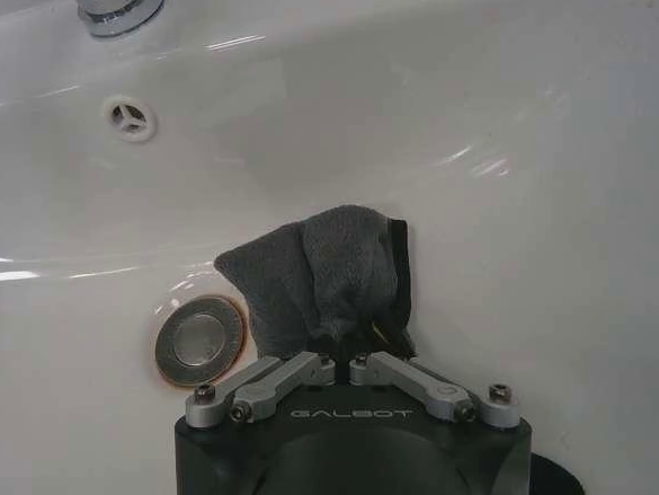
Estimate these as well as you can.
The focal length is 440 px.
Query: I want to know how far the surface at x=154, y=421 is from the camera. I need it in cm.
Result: 26 centimeters
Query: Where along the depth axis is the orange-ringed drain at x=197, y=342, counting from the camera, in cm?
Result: 27 centimeters
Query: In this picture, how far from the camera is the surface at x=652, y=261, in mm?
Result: 203 millimeters
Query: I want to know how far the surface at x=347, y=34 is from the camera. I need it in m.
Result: 0.21 meters
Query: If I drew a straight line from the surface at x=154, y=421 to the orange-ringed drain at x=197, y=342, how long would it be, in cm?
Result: 5 centimeters
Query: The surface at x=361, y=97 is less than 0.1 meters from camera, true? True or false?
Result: false
